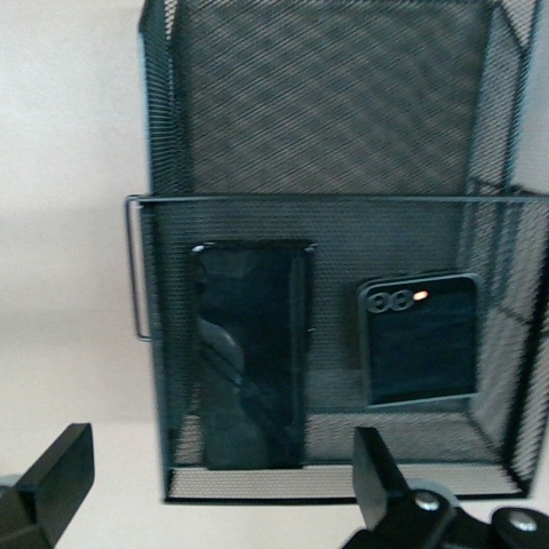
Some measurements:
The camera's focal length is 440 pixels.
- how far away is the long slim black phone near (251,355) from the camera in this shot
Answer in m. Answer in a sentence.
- Measured from the camera, the long slim black phone near (251,355) is 0.275 m away.
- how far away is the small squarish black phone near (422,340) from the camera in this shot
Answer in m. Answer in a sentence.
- Measured from the camera, the small squarish black phone near (422,340) is 0.267 m away.
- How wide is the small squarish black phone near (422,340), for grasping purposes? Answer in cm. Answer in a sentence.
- A grasp on the small squarish black phone near (422,340) requires a jaw opening of about 7.1 cm.
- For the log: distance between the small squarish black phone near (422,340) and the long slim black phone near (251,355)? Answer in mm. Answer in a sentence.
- In the real scene, the small squarish black phone near (422,340) and the long slim black phone near (251,355) are separated by 105 mm, point to point.
